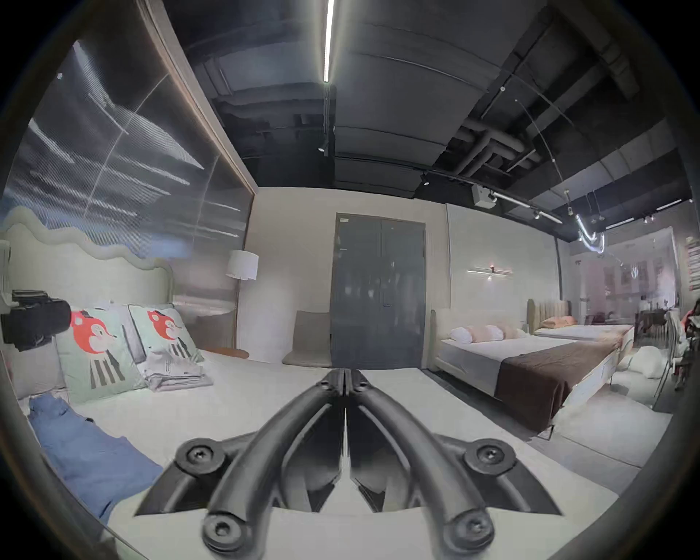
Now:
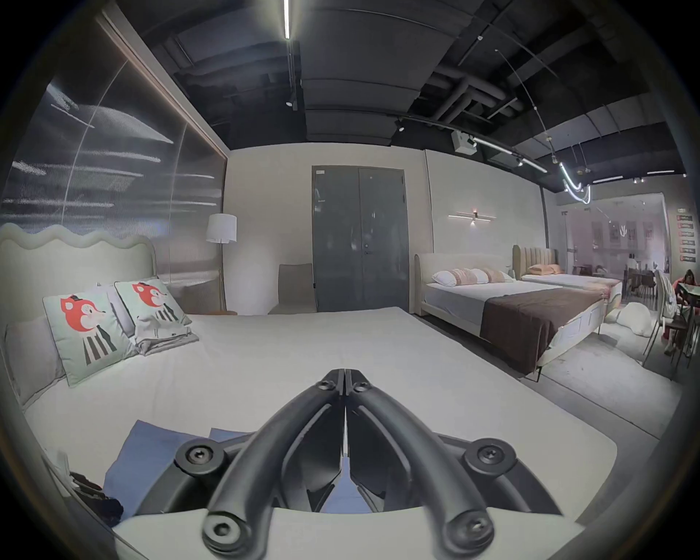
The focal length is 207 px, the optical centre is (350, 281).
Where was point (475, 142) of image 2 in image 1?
[494, 197]
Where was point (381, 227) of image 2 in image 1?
[400, 280]
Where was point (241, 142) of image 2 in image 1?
[269, 179]
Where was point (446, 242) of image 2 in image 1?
[462, 298]
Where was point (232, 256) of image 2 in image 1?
[249, 293]
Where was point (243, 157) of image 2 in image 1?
[270, 195]
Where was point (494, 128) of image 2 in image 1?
[513, 181]
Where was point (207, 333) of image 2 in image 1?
[220, 374]
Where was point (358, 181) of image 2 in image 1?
[381, 232]
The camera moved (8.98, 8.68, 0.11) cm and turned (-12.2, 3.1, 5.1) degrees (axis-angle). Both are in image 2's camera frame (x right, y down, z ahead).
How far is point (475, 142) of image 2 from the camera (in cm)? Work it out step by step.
Match in image 1: (494, 197)
Lens distortion: too large to triangulate
Estimated depth ≈ 218.4 cm
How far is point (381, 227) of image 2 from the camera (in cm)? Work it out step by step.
Match in image 1: (400, 280)
Lens distortion: small
With the camera's turn undone = (400, 280) rotated by (12.2, -3.1, -5.1) degrees = (387, 231)
Shift in x = 387 - 381 = 6 px, too small to triangulate
Estimated depth ≈ 301.0 cm
